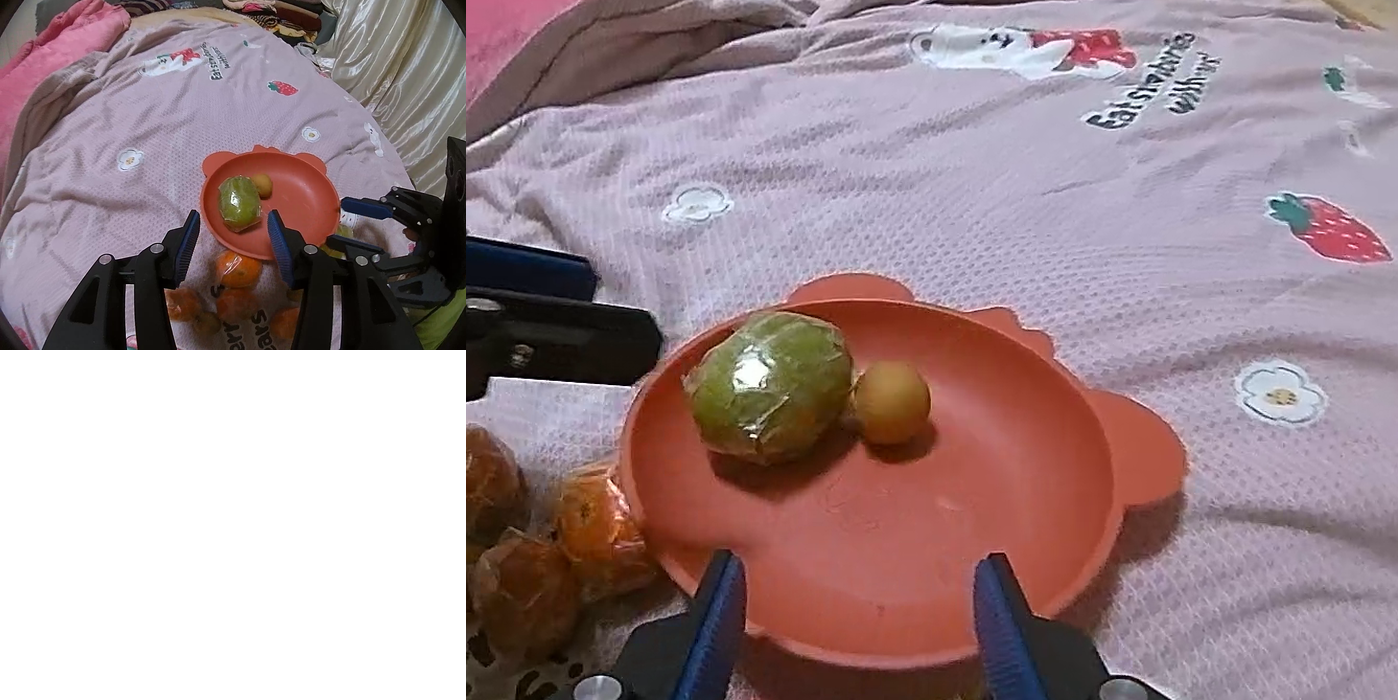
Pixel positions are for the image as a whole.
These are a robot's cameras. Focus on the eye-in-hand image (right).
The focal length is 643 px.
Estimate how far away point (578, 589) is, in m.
0.178
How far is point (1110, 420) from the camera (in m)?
0.181
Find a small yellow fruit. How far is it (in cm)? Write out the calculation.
Pixel: (894, 401)
Endpoints: (889, 360), (889, 451)
Apparent size = 451 - 360 = 91 px
Actual size ≈ 2.9 cm
Distance = focal length × actual size / apparent size = 643 × 2.9 / 91 = 20.5 cm
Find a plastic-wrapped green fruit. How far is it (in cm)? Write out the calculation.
Pixel: (770, 385)
Endpoints: (707, 447), (841, 334)
Apparent size = √((841 - 707)² + (447 - 334)²) = 175 px
Actual size ≈ 5.5 cm
Distance = focal length × actual size / apparent size = 643 × 5.5 / 175 = 20.2 cm
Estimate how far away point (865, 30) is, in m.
0.425
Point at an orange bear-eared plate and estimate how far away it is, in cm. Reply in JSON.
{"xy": [972, 537], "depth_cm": 18.2}
